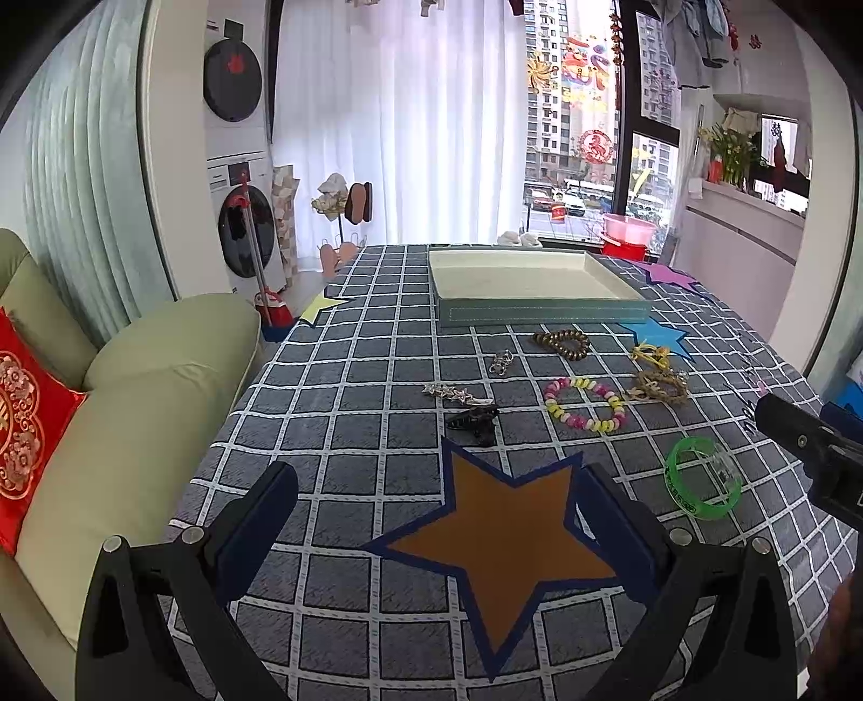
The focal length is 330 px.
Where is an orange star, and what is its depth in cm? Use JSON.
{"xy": [511, 541], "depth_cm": 17.3}
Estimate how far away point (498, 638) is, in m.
0.12
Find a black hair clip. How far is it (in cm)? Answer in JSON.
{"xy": [478, 419], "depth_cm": 24.0}
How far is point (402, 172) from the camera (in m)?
1.75
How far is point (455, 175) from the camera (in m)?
1.74
